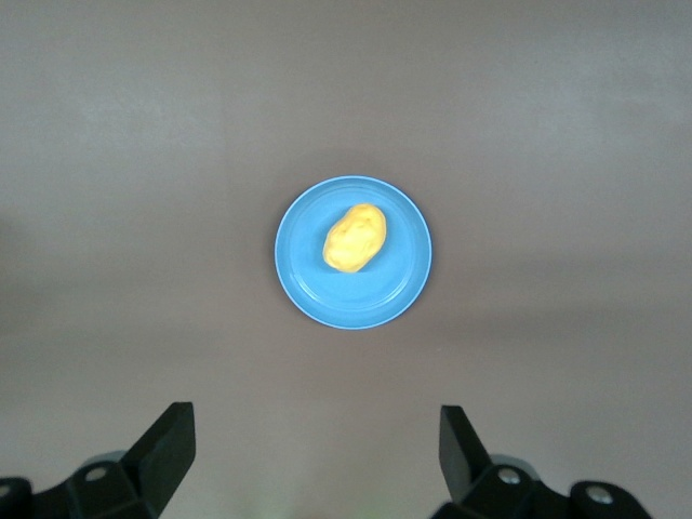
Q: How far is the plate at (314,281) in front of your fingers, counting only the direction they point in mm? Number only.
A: 398
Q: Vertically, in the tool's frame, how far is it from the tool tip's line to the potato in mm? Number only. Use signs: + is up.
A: +49
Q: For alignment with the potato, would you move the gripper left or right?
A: right
